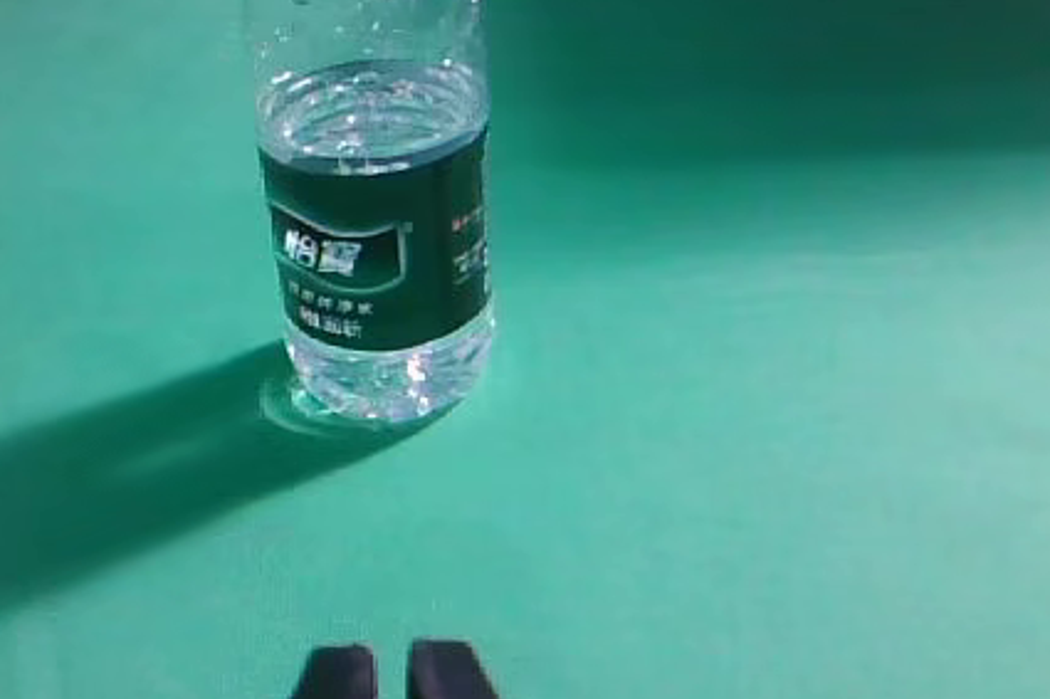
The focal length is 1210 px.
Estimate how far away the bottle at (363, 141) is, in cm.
29.7
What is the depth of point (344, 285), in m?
0.311
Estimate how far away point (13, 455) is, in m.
0.354
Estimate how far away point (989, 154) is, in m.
0.433
